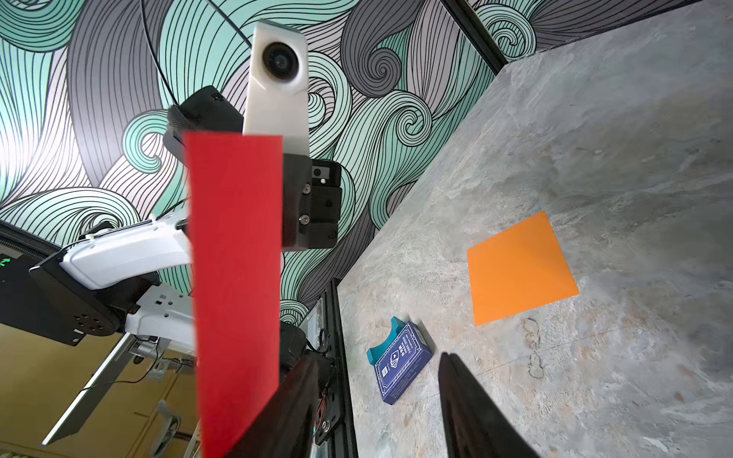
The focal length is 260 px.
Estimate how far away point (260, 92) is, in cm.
17.7
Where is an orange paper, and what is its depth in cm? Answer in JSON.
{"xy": [520, 274], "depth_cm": 30.3}
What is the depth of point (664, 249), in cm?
21.4
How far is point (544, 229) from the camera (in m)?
0.310
